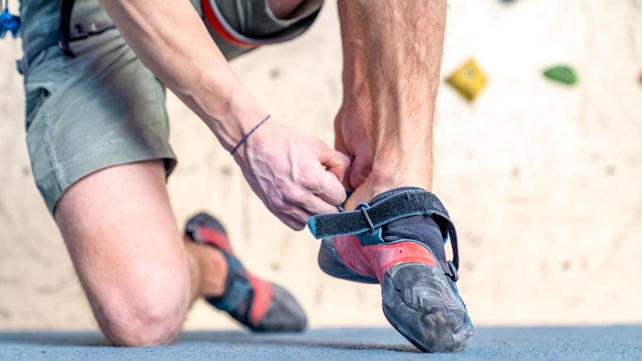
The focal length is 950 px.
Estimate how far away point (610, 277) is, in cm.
196.9
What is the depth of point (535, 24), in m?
2.03
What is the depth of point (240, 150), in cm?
112.0
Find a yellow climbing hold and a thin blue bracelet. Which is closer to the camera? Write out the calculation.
Yellow climbing hold: at (468, 79), depth ~ 201.4 cm
Thin blue bracelet: at (249, 134), depth ~ 110.3 cm
Depths: 110.3 < 201.4
Closer to the camera: thin blue bracelet
